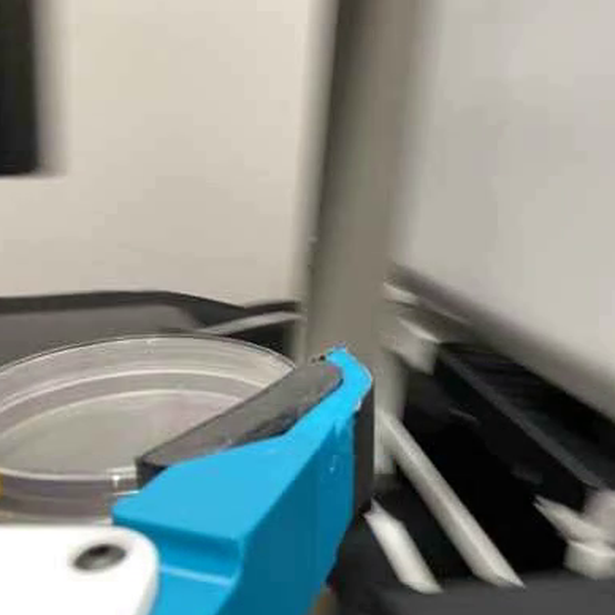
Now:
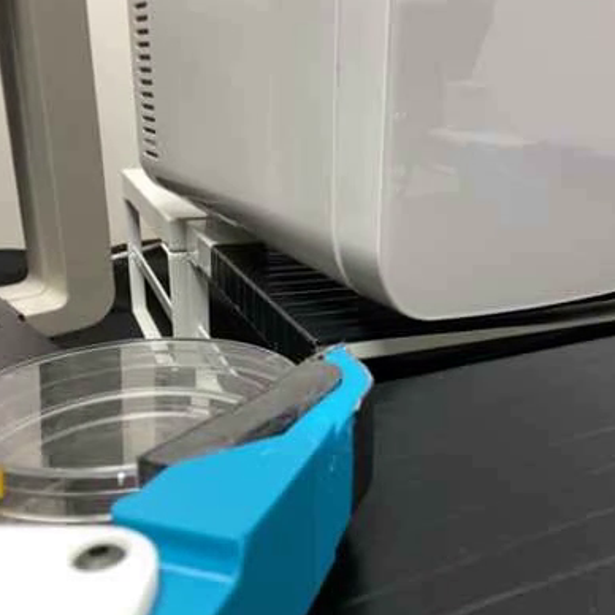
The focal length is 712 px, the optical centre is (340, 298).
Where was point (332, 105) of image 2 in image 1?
out of view
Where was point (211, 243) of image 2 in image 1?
[433, 340]
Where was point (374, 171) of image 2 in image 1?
out of view
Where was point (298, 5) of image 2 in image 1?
out of view
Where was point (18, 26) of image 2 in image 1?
[355, 129]
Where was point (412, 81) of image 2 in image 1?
out of view
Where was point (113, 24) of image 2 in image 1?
[305, 90]
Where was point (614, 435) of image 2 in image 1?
out of view
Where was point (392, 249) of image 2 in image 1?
out of view
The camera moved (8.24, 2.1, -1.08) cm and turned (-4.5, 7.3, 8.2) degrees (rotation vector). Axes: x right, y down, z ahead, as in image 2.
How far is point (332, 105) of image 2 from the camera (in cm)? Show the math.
Same point in image 1: out of view, so can't triangulate
Depth: about 28.0 cm
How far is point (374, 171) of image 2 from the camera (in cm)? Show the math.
Same point in image 1: out of view, so can't triangulate
Depth: about 26.7 cm
